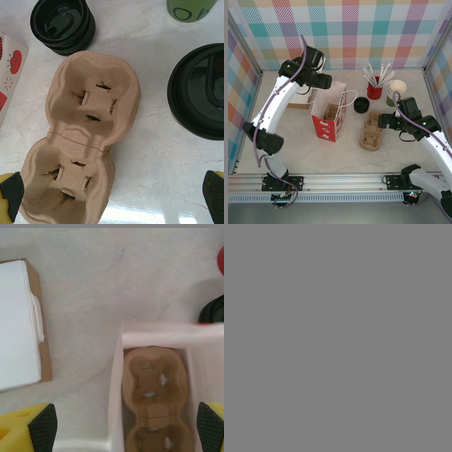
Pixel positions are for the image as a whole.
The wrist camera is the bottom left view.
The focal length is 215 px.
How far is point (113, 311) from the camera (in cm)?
40.2
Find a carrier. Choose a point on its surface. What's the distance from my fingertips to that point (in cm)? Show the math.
Where the fingertips would meet: pixel (126, 413), depth ≈ 9.3 cm
Carrier: pixel (155, 387), depth ≈ 37.3 cm
Ahead = object depth - fingertip depth = 37.3 - 9.3 = 28.0 cm
Right of the fingertips ≈ 5.2 cm
Down from the fingertips ≈ 6.0 cm
Distance = √(ahead² + right² + down²) = √(28.0² + 5.2² + 6.0²) = 29.1 cm
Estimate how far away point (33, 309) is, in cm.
34.6
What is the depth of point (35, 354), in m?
0.329
